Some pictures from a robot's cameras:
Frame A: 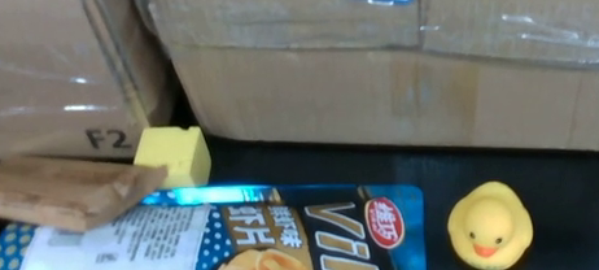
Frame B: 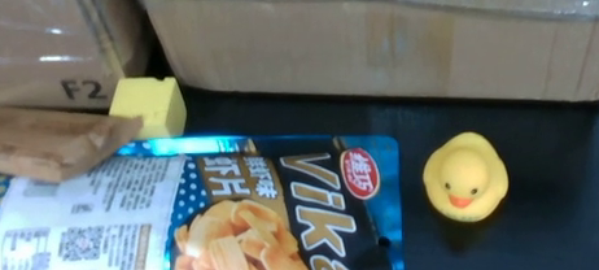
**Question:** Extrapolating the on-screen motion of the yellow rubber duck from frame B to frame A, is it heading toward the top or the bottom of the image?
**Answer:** the bottom

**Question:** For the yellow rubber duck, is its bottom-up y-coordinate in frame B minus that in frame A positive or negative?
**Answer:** positive

